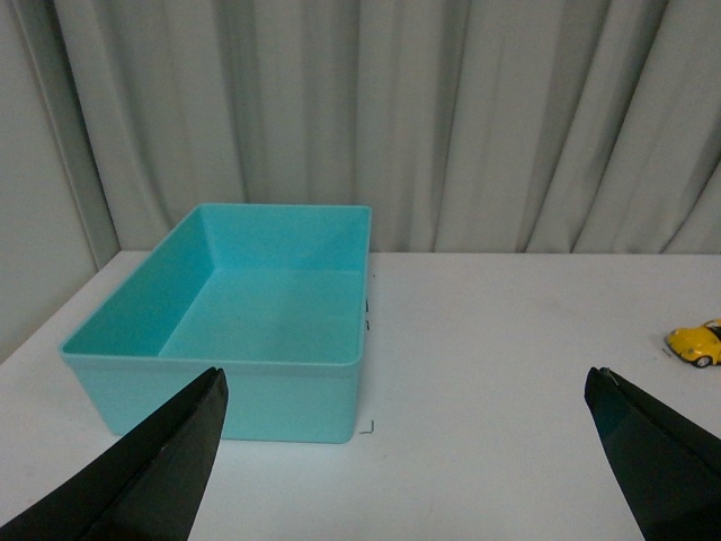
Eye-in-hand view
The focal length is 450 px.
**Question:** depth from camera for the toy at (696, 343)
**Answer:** ~48.3 cm

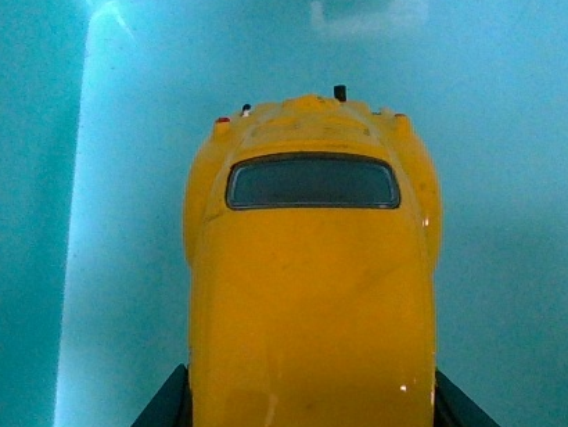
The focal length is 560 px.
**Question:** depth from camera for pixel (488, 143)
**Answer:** ~15.3 cm

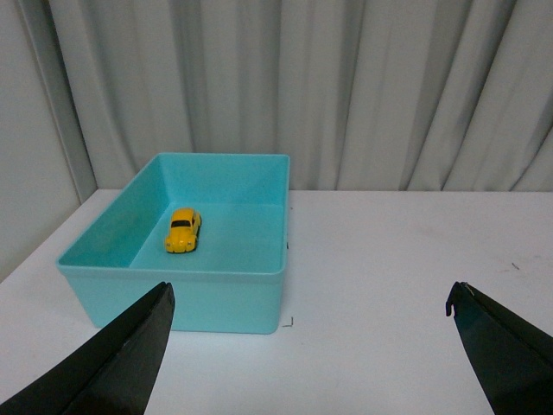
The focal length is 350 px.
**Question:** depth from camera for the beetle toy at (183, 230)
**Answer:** ~52.2 cm

